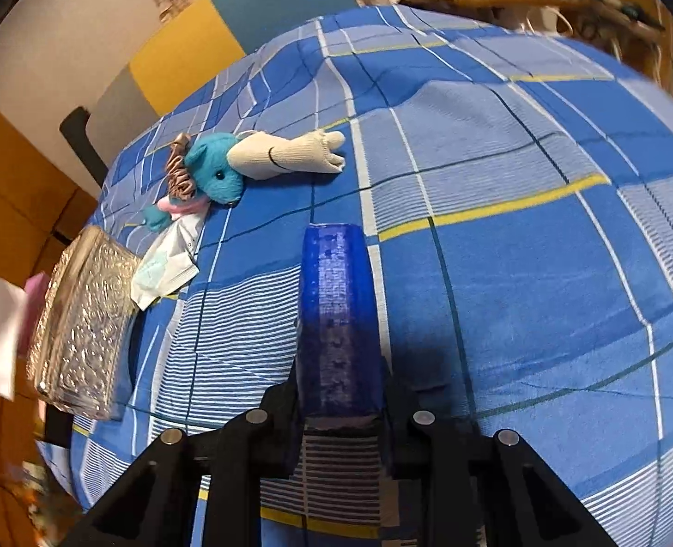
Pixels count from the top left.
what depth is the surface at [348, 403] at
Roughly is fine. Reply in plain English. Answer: The depth of the surface at [348, 403] is 3 inches.
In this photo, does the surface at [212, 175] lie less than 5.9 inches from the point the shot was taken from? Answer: no
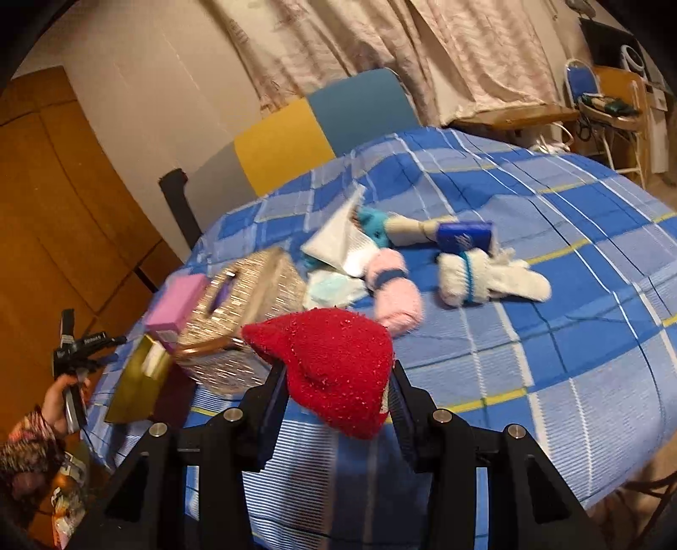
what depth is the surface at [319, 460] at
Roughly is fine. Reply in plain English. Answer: The depth of the surface at [319, 460] is 8 inches.
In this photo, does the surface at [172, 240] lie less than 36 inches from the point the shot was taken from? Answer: no
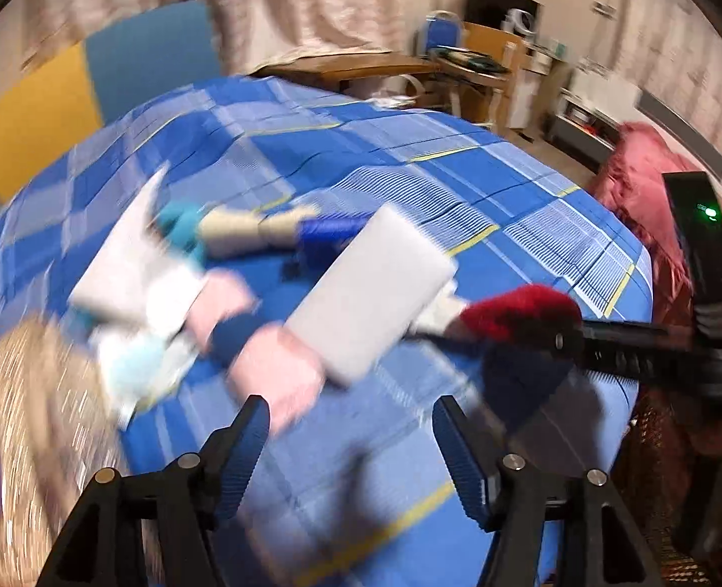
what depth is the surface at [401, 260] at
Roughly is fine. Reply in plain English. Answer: The depth of the surface at [401, 260] is 7 inches.
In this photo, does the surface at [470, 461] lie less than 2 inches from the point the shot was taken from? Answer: no
